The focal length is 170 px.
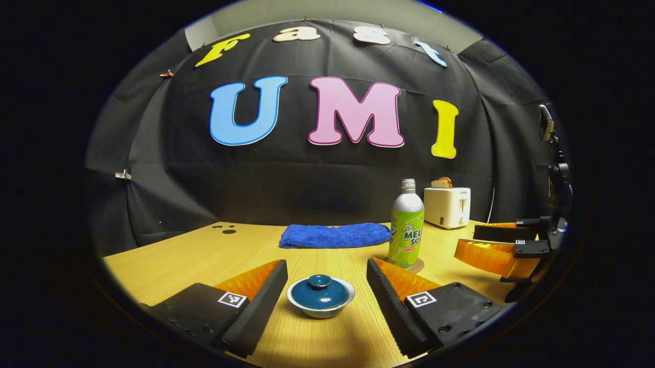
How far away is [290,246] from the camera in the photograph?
1.331 feet

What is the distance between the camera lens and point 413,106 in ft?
1.782

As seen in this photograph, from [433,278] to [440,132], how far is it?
66.8cm

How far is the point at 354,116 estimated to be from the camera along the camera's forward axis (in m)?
0.549

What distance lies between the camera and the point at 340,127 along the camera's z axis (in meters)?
0.558

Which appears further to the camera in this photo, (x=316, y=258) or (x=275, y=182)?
(x=275, y=182)

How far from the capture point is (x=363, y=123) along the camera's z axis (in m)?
0.554

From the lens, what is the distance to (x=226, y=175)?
559mm

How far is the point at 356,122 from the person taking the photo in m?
0.553

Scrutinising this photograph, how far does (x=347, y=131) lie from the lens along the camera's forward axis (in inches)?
21.93

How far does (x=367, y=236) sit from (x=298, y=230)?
0.214 meters

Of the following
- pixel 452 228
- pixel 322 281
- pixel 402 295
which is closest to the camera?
pixel 402 295

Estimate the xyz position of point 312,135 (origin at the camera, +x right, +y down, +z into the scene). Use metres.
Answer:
(-0.047, -0.217, 0.554)

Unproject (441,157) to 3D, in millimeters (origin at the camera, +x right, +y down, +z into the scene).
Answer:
(507, -161, 579)

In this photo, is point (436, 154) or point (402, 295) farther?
point (436, 154)

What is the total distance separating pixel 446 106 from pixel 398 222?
0.743 meters

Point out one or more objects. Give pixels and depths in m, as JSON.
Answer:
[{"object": "blue towel", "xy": [335, 235], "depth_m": 0.437}, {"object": "table", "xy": [204, 255], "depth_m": 0.301}, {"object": "bottle", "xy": [407, 225], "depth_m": 0.249}, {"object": "dark teal lid", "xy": [320, 290], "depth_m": 0.141}]

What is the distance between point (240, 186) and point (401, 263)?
1.945 ft
